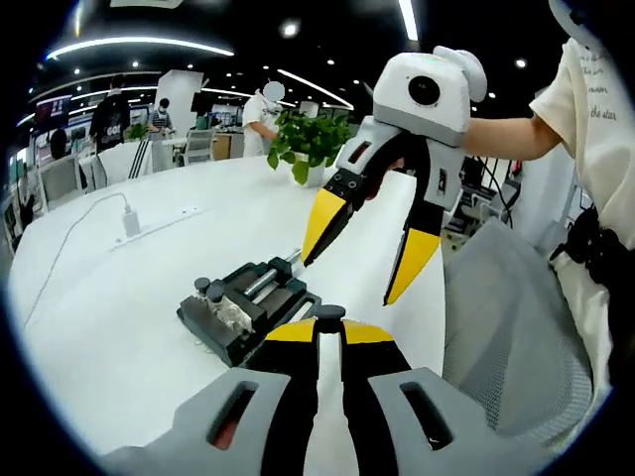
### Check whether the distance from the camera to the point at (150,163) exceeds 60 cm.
yes

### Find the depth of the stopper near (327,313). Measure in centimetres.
11.5 cm

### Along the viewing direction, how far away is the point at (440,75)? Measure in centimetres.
9.1 cm

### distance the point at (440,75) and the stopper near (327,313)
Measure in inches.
6.5 in

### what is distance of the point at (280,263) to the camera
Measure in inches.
10.7 in

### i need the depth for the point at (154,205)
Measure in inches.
17.8 in

